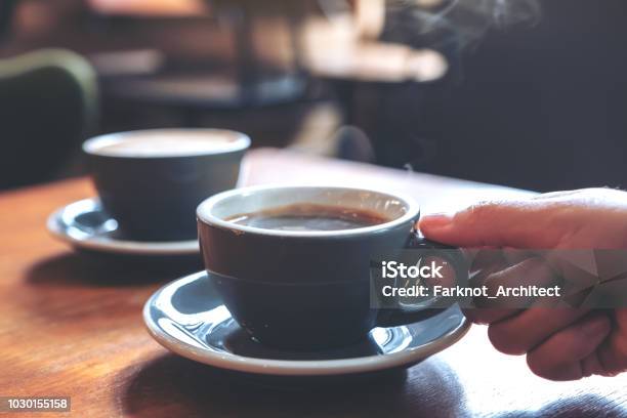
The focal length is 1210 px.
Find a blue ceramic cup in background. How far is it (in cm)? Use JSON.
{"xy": [163, 176], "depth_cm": 74.3}
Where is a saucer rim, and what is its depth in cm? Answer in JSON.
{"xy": [296, 363], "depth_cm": 52.1}
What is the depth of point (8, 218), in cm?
88.2
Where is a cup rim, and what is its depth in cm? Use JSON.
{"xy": [304, 234], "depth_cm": 53.8}
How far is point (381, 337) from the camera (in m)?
0.583
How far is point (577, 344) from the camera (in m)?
0.543
